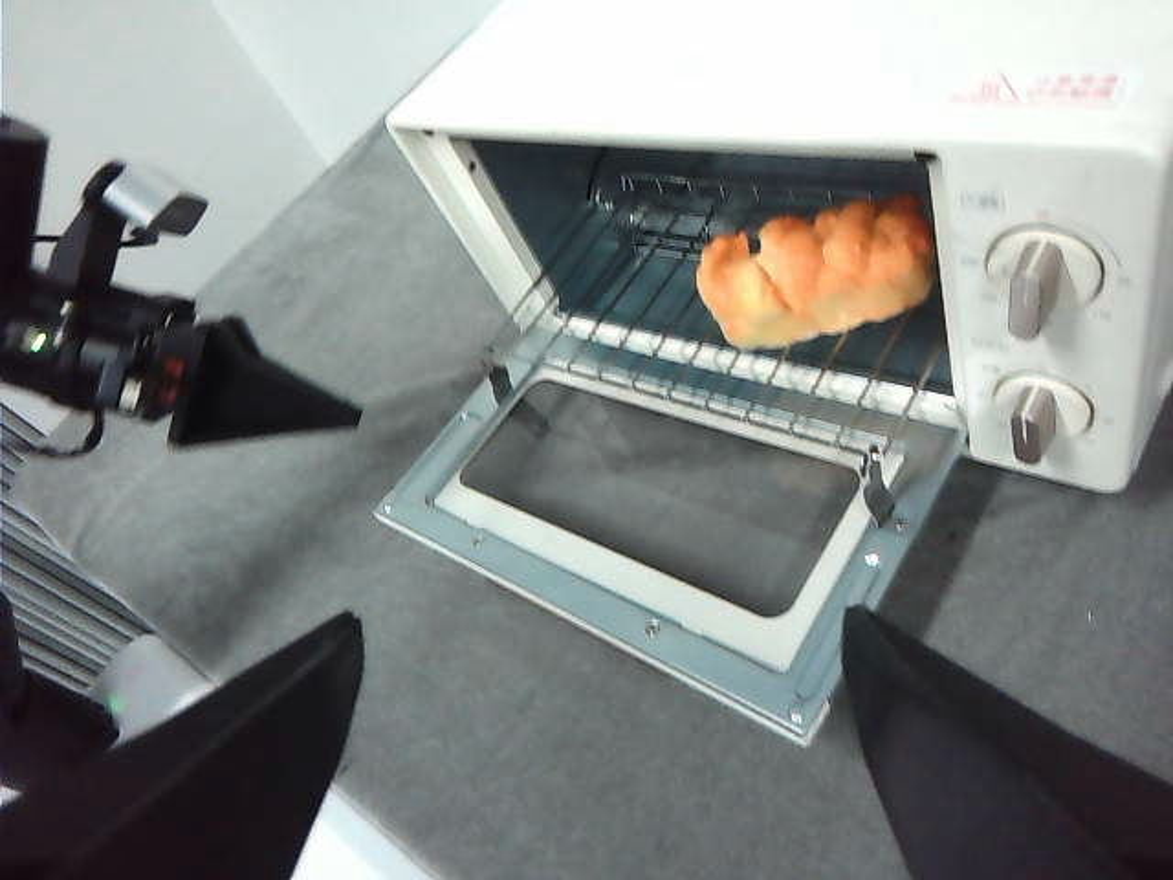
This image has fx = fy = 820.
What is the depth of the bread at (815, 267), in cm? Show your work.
Actual span ≈ 5.3 cm
Edges: (804, 219), (831, 332)
Apparent span = √((831 - 804)² + (332 - 219)²) = 116 px
Depth = focal length × actual span / apparent span = 820 × 5.3 / 116 = 37.5 cm
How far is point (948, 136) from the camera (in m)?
0.263
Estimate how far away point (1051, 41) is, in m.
0.273
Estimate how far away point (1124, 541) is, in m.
0.366
